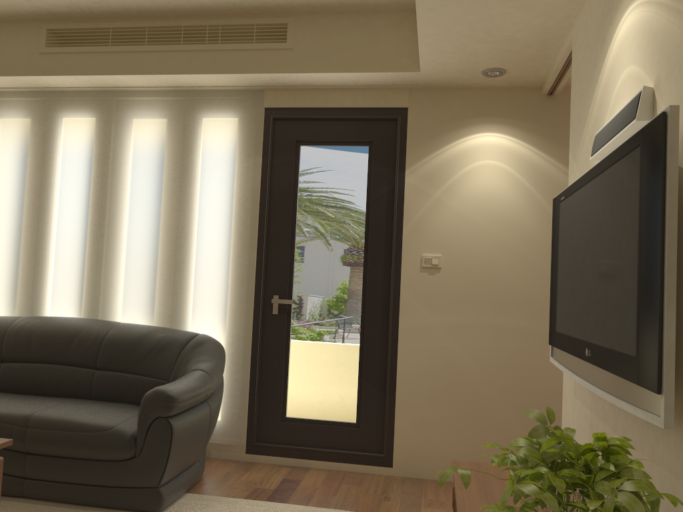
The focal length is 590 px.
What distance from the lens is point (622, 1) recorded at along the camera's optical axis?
217cm

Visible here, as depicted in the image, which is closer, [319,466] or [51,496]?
[51,496]

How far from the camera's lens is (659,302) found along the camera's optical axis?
139 cm

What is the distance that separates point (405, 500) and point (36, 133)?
369 centimetres

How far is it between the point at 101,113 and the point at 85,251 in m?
1.02

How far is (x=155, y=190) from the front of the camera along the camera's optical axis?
4264 millimetres

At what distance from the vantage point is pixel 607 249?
184cm

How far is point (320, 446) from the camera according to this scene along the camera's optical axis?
4006 millimetres

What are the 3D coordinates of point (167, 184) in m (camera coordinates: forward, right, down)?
(4.25, -1.25, -0.52)

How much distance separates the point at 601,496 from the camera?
1218 mm

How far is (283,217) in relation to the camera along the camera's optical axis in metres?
4.14

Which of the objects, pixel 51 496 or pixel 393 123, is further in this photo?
pixel 393 123

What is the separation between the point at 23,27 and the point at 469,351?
3.83 m

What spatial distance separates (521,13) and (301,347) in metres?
2.47

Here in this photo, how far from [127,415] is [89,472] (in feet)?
1.12

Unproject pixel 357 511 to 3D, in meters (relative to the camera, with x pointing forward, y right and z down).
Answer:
(3.24, 0.09, 1.40)

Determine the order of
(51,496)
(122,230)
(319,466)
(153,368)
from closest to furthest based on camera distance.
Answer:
(51,496)
(153,368)
(319,466)
(122,230)

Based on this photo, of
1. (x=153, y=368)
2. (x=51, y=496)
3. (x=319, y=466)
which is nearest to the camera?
(x=51, y=496)

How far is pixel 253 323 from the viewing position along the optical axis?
4109 mm

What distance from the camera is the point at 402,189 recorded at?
4.00 meters

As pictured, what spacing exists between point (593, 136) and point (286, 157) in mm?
2209

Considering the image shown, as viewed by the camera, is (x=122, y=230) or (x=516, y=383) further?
(x=122, y=230)

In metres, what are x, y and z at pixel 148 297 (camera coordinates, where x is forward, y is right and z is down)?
(4.22, -1.38, 0.29)
